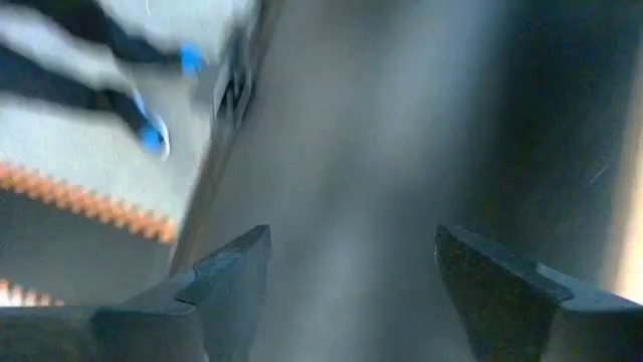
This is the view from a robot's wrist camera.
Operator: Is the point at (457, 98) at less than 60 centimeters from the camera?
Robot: yep
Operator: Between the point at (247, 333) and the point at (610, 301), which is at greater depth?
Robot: the point at (247, 333)
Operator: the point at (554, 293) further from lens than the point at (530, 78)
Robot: nope
